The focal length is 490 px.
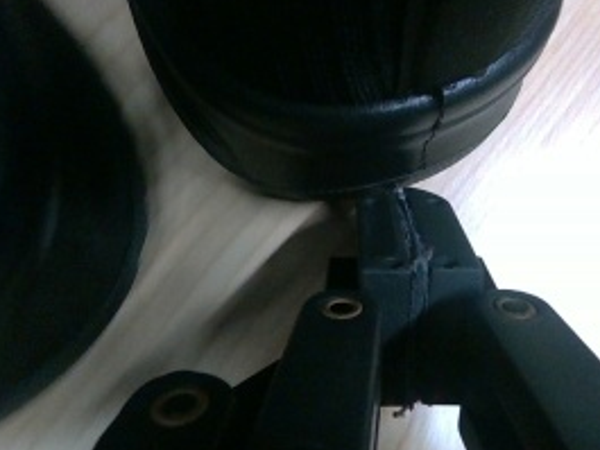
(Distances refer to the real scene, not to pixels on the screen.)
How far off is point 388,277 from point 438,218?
1.9cm

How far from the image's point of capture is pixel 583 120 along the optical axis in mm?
116

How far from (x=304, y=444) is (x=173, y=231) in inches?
2.88

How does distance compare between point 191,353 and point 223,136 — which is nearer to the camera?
point 223,136

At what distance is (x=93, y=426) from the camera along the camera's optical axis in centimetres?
10.9

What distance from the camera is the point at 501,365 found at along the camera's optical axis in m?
0.06

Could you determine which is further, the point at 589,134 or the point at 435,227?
the point at 589,134

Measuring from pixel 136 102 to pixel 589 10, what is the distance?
0.12 metres

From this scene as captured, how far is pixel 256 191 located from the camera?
116mm

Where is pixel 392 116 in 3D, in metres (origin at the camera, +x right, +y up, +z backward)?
(0.016, 0.018, -0.080)

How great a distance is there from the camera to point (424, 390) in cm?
8.1

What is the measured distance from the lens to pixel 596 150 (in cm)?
11.5

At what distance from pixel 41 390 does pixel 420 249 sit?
0.09 m

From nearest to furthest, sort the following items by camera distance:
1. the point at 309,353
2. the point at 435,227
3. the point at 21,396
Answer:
the point at 309,353 < the point at 435,227 < the point at 21,396

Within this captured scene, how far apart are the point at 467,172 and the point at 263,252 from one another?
52 mm

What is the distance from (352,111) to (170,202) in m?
0.05

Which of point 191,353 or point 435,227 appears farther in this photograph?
point 191,353

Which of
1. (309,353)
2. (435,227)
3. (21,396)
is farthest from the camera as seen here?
(21,396)

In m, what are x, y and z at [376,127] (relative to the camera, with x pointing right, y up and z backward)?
(0.013, 0.016, -0.082)

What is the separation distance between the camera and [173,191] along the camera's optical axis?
11.6cm

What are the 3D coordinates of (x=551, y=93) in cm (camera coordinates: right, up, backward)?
(6.4, 3.3, -11.7)

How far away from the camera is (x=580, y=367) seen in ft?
0.19

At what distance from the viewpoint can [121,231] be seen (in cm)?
11.0
